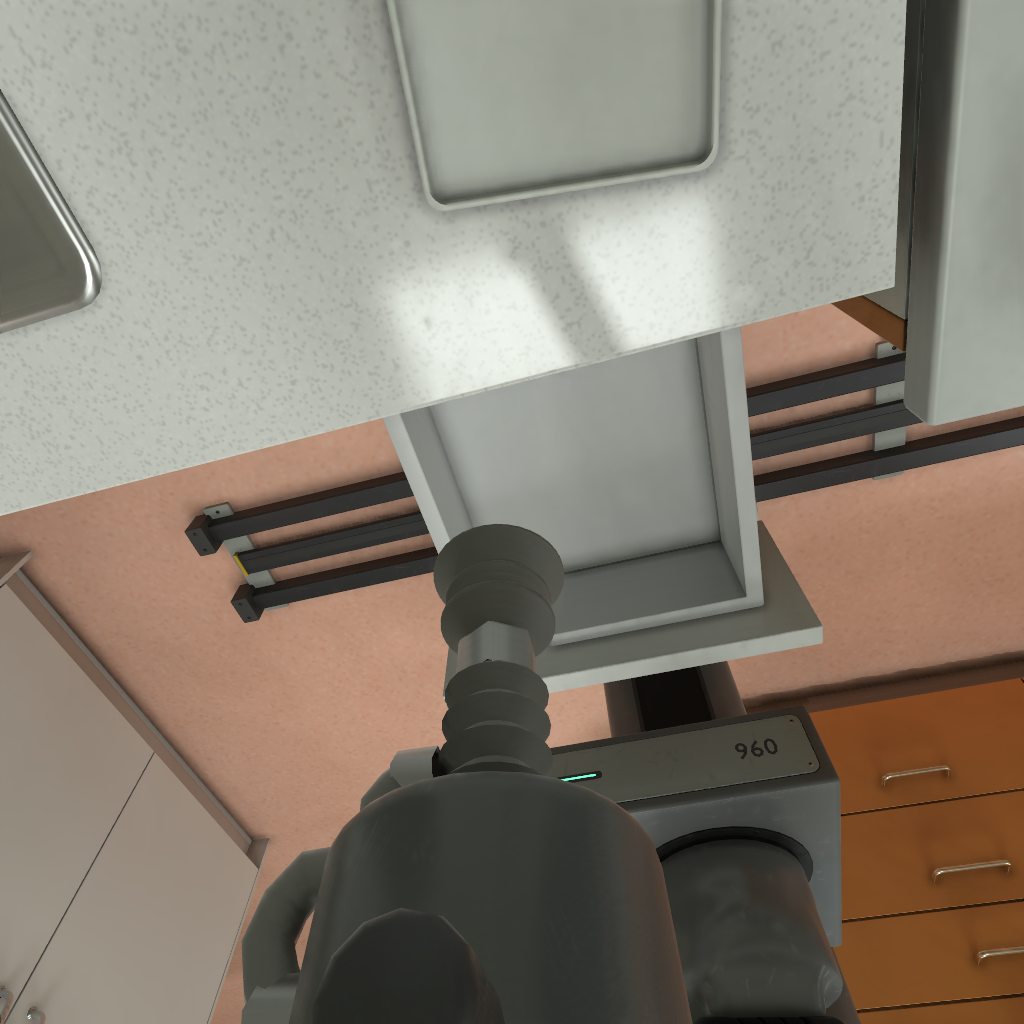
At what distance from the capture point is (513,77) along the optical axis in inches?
9.97

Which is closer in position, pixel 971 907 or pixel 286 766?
pixel 971 907

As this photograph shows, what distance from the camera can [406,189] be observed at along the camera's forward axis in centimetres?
27.8

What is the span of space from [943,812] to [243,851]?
1932mm

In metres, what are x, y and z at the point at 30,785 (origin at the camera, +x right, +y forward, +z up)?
(-1.003, 1.353, -0.569)

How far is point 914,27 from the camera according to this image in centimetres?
27.4

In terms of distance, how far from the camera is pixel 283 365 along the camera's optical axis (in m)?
0.321

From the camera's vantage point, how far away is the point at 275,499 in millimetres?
1400

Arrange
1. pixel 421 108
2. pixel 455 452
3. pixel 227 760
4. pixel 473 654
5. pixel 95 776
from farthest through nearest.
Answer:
pixel 227 760 > pixel 95 776 > pixel 455 452 > pixel 421 108 > pixel 473 654

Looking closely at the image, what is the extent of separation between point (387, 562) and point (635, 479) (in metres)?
1.028

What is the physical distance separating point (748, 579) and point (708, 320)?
0.755 feet

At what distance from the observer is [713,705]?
0.958 meters

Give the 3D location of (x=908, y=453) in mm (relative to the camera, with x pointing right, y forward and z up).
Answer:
(783, 1284, 116)

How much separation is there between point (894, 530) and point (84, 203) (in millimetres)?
1551

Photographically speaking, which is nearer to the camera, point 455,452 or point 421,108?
point 421,108

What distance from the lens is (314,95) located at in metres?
0.260

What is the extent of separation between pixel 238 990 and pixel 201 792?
55.24 inches

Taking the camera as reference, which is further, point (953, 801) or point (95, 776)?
point (95, 776)

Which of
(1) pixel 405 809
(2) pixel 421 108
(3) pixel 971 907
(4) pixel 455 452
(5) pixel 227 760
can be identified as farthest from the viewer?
(5) pixel 227 760

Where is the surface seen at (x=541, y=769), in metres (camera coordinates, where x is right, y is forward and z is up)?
(0.004, 0.090, -0.035)

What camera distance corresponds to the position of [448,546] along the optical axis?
0.119 m

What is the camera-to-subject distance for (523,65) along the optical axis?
0.251 metres

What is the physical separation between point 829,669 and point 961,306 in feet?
5.151
